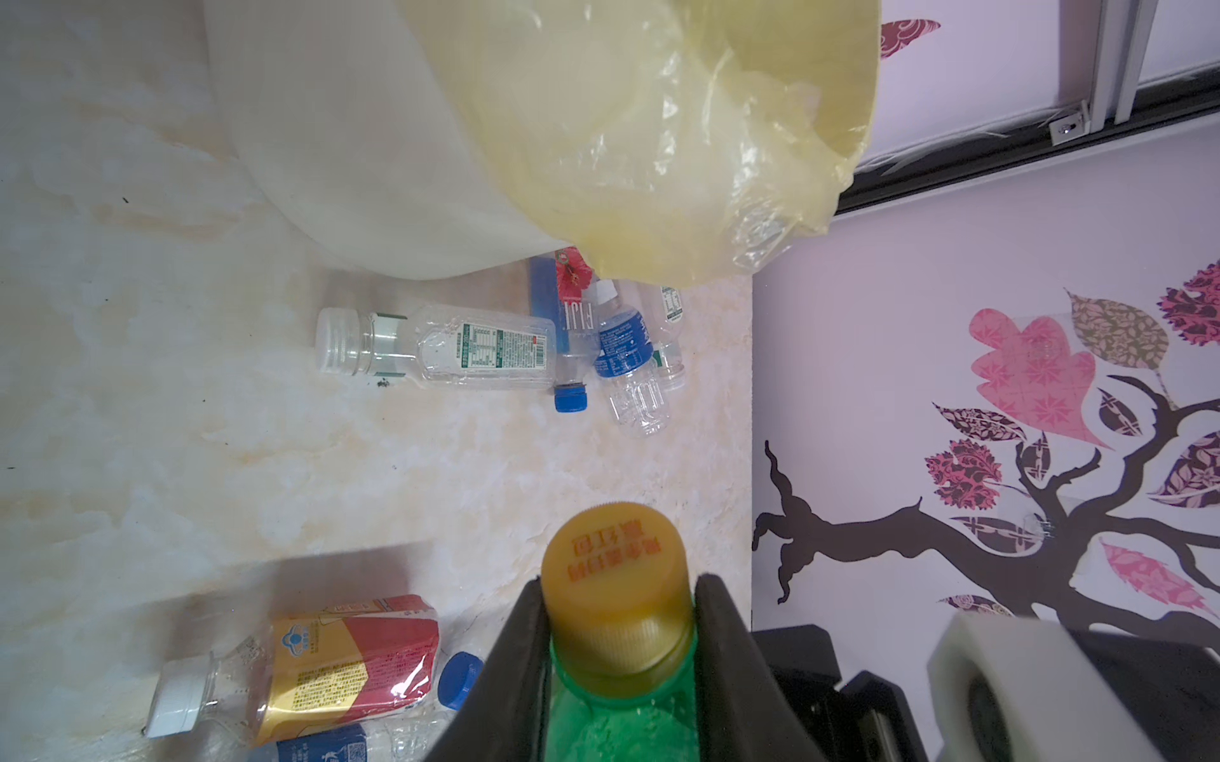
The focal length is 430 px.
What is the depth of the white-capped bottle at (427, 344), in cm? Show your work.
True size ≈ 16.0 cm
Edge pixels: (316, 339), (554, 350)
Apparent size = √((554 - 316)² + (350 - 339)²) = 238 px
Depth = focal length · true size / apparent size = 430 · 16.0 / 238 = 28.9 cm
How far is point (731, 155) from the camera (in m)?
0.098
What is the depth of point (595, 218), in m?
0.124
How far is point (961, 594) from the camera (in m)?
0.559
